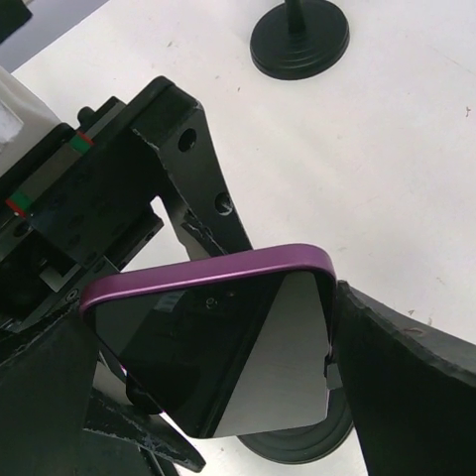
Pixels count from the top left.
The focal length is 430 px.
When the purple-edged phone near column 211, row 326 and the purple-cased phone near column 296, row 257 are slid together sideways, which edge of the purple-edged phone near column 211, row 326 makes contact, right or left? right
If you packed items into a bag while scanning the picture left to right, would the purple-edged phone near column 211, row 326 go in after the purple-cased phone near column 296, row 257? no
